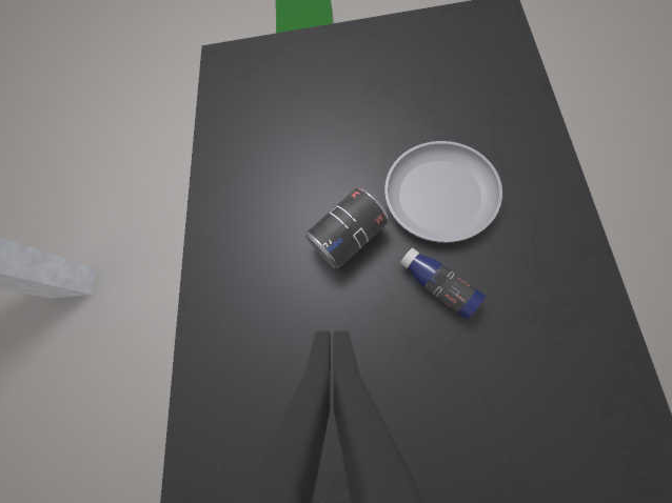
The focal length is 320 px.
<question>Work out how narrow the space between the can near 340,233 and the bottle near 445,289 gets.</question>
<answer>0.053 m</answer>
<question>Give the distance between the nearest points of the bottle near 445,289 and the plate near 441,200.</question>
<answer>0.021 m</answer>
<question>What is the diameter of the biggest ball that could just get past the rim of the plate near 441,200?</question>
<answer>0.171 m</answer>
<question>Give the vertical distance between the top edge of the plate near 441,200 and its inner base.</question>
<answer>0.021 m</answer>
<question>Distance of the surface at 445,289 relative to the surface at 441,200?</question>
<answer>0.161 m</answer>
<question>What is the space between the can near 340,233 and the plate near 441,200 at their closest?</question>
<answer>0.014 m</answer>
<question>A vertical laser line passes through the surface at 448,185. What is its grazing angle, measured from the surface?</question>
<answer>90 degrees</answer>
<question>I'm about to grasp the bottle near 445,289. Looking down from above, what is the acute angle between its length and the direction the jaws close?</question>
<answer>42 degrees</answer>
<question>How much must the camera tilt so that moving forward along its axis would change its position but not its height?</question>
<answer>70 degrees</answer>
